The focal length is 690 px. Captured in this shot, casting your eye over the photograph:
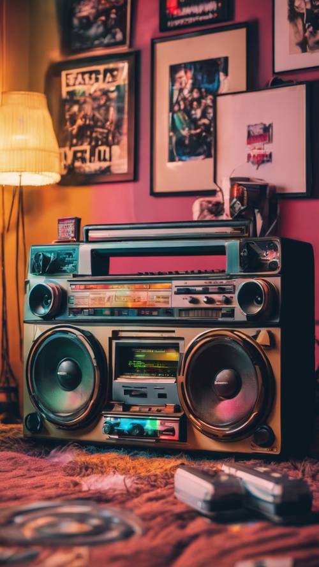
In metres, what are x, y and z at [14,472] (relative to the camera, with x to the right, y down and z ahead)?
(-0.35, 0.45, 1.65)

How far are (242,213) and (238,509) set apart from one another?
0.95m

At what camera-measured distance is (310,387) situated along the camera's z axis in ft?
6.17

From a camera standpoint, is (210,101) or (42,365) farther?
(210,101)

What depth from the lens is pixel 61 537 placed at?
44.9 inches

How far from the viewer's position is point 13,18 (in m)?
2.64

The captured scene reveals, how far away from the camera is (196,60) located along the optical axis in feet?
7.83

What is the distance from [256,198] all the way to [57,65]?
1036 millimetres

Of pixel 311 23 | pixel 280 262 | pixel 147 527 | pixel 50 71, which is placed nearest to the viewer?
pixel 147 527

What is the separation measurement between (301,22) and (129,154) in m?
0.73

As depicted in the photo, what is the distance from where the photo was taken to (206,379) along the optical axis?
1753 mm

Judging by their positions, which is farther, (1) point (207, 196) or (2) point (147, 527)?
(1) point (207, 196)

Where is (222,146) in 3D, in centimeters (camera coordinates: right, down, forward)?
(21, -46, 231)

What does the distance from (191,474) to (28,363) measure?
2.44 feet

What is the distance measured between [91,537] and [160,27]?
1.87m

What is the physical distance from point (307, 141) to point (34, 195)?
1065mm

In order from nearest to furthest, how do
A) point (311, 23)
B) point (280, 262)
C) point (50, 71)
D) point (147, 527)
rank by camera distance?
point (147, 527)
point (280, 262)
point (311, 23)
point (50, 71)

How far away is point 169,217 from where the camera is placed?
2.43 meters

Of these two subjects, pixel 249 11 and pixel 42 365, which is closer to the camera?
pixel 42 365

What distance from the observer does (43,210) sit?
2631 mm

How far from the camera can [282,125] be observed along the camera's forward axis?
2213mm

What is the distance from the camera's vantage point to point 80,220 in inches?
81.4

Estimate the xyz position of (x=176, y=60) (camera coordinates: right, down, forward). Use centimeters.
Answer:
(6, -78, 242)
